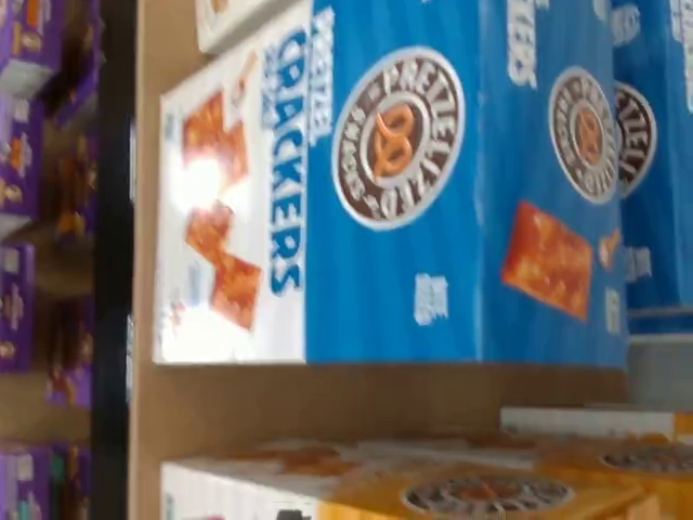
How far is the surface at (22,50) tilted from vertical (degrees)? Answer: 81
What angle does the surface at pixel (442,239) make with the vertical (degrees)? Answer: 1
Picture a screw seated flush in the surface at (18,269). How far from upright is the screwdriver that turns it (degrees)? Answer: 2
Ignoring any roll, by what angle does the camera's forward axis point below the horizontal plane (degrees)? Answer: 51
